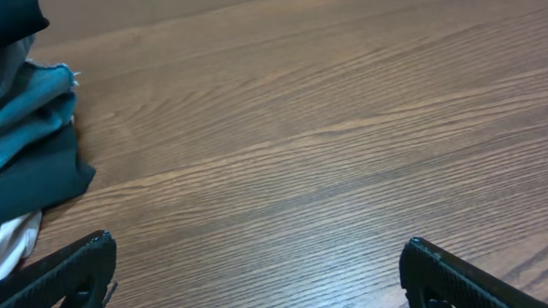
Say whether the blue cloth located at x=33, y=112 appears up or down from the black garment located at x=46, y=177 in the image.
Up.
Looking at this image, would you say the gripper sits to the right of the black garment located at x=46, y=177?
Yes.
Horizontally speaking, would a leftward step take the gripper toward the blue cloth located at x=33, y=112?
Yes.
